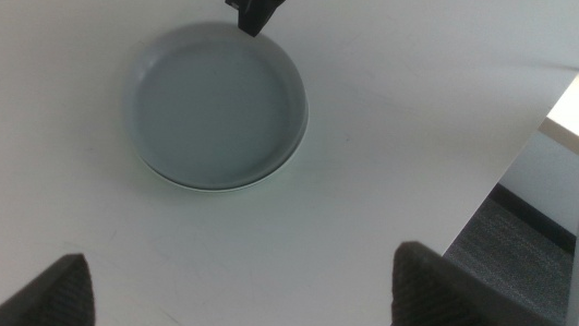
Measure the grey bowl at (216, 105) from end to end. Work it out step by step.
Actual size: about 19.0 cm
Endpoints: (124, 106), (306, 106)
Apparent size = 306 - 124 = 182 px
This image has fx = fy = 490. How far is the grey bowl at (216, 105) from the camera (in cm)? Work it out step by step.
Distance = focal length * actual size / apparent size = 490 * 19.0 / 182 = 51.2 cm
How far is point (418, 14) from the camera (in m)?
0.591
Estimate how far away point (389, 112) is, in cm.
52.5
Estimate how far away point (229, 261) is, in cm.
45.6
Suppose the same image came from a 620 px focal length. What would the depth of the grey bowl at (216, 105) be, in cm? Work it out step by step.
Distance = focal length * actual size / apparent size = 620 * 19.0 / 182 = 64.7 cm
